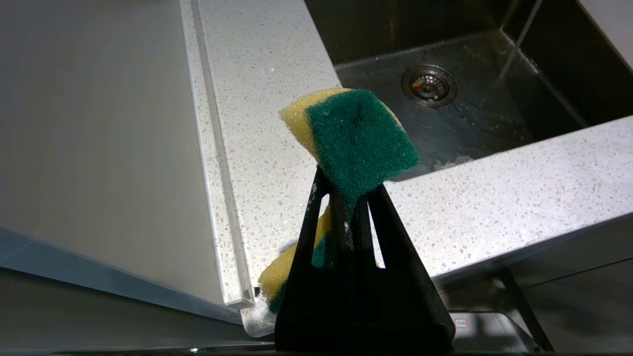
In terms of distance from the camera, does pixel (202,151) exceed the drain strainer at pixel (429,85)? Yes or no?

No

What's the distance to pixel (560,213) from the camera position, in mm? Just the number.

310

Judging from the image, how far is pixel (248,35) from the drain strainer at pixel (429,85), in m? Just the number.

0.408

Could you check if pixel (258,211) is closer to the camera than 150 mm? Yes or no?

No

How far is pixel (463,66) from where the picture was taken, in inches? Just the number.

27.2

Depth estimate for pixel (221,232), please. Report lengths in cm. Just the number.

27.1

